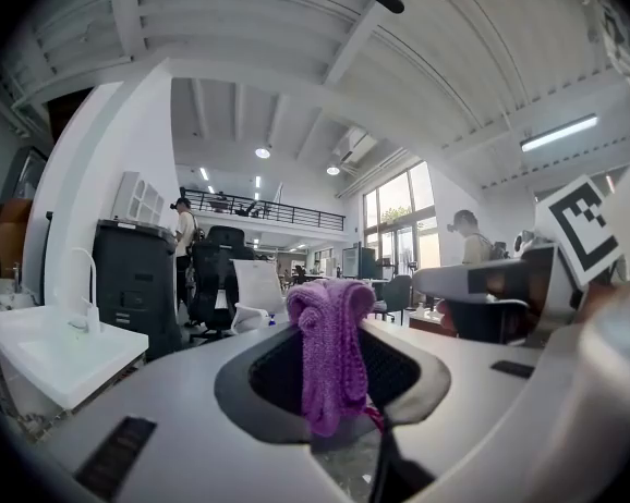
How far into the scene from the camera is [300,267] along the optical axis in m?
4.007

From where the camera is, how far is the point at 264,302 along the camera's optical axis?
130.3 cm

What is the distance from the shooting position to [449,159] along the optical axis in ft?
5.618

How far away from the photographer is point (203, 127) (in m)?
4.190

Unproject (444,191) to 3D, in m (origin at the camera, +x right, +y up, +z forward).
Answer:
(3.261, 1.506, 3.323)

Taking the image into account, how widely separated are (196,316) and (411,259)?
5.119 m

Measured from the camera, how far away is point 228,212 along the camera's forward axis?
226.01 inches

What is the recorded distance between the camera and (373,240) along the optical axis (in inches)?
236.95

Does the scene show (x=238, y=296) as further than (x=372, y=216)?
No

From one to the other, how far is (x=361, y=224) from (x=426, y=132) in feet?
16.127

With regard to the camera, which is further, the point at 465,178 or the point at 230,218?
the point at 230,218

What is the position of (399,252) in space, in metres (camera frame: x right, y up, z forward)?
(2.741, -0.040, 4.982)

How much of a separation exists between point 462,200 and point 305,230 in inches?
214.18

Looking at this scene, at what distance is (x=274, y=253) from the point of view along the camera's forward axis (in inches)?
260.64

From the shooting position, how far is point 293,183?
21.701 ft

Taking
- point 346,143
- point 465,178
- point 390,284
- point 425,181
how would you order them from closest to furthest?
1. point 390,284
2. point 465,178
3. point 425,181
4. point 346,143

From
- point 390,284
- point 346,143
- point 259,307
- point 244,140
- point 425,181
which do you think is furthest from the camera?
point 244,140

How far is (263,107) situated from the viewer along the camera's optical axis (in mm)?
4078

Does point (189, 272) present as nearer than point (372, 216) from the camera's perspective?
Yes

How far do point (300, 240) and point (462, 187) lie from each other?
5.954 m

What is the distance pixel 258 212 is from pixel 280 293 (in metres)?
5.485

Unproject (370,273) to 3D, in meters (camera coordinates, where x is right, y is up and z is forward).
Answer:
(0.730, -0.304, 2.123)

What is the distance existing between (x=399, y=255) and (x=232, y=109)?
727.7cm
